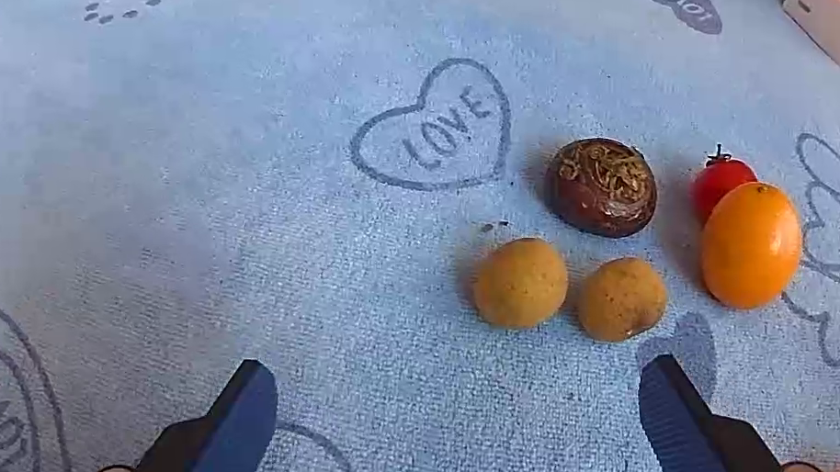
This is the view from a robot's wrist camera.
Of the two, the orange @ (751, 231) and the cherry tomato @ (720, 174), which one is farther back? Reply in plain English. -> The cherry tomato, it's more distant.
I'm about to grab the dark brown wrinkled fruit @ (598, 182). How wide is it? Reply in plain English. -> Around 1.6 in across.
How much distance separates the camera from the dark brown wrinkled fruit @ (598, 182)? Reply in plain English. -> Roughly 7.5 in.
